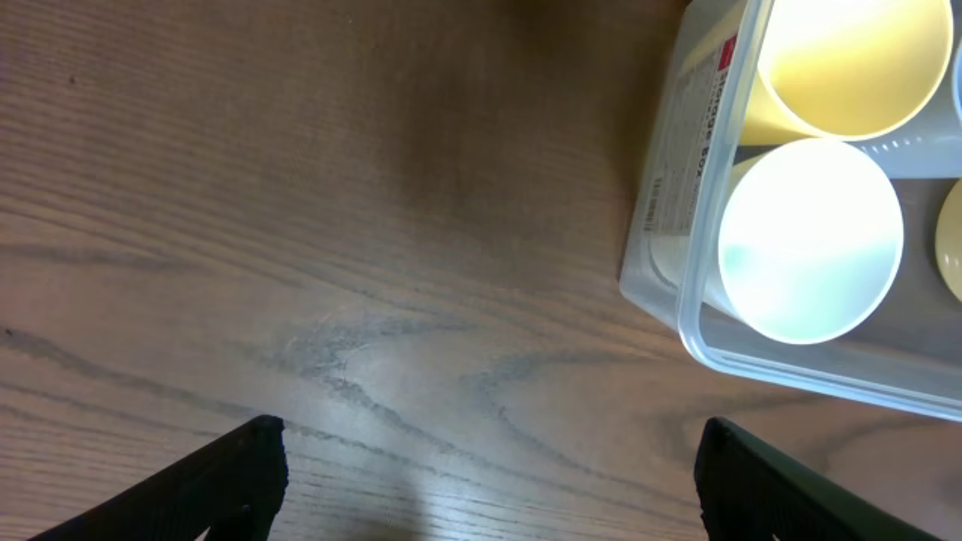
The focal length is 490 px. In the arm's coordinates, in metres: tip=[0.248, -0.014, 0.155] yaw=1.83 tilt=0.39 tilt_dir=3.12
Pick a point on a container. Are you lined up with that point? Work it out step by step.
Container: pixel (890, 367)
Where the gripper would land: (447, 314)
Offset right in the image ≈ 0.268 m
Offset up in the image ≈ -0.034 m
Image right, in the arm's axes = (cos(yaw), sin(yaw)) = (cos(1.83), sin(1.83)) = (-0.256, 0.967)
Image up, in the arm's axes = (-sin(yaw), cos(yaw)) = (-0.967, -0.256)
Move = offset right × image right + offset up × image up = 0.268 × (-0.256, 0.967) + (-0.034) × (-0.967, -0.256) = (-0.036, 0.268) m
Goal = tip + move = (0.248, -0.014) + (-0.036, 0.268) = (0.212, 0.254) m
Distance to move = √((-0.036)² + 0.268²) = 0.270 m
Lined up (within 0.02 m)? 0.270 ≥ 0.02, so no
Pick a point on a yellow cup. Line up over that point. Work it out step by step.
Yellow cup: pixel (857, 53)
Where the gripper would land: (447, 314)
Offset right in the image ≈ 0.165 m
Offset up in the image ≈ 0.119 m
Image right, in the arm's axes = (cos(yaw), sin(yaw)) = (cos(1.83), sin(1.83)) = (-0.256, 0.967)
Image up, in the arm's axes = (-sin(yaw), cos(yaw)) = (-0.967, -0.256)
Move = offset right × image right + offset up × image up = 0.165 × (-0.256, 0.967) + 0.119 × (-0.967, -0.256) = (-0.157, 0.129) m
Goal = tip + move = (0.248, -0.014) + (-0.157, 0.129) = (0.091, 0.115) m
Distance to move = √((-0.157)² + 0.129²) = 0.203 m
Lined up already (within 0.02 m)? 0.203 ≥ 0.02, so no
